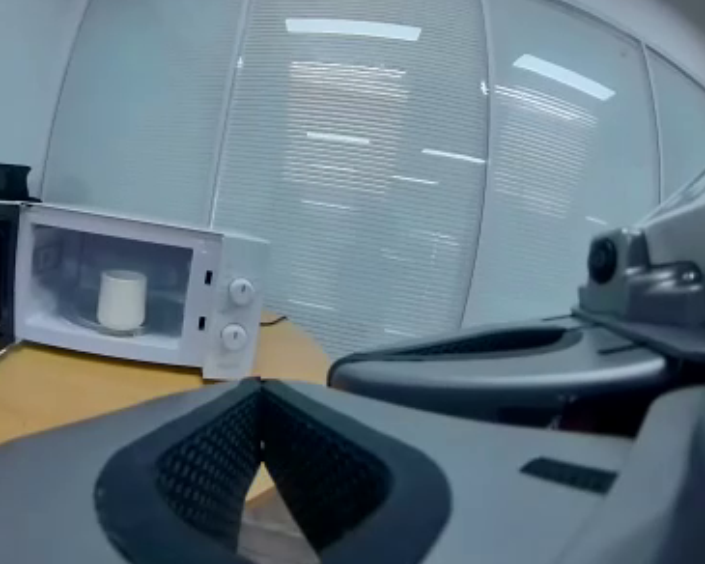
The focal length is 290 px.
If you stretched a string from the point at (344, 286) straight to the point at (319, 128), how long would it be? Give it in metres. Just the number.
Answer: 0.660
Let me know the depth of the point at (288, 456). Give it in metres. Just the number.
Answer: 0.094
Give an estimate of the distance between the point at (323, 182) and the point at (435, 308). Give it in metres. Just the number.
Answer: 0.678
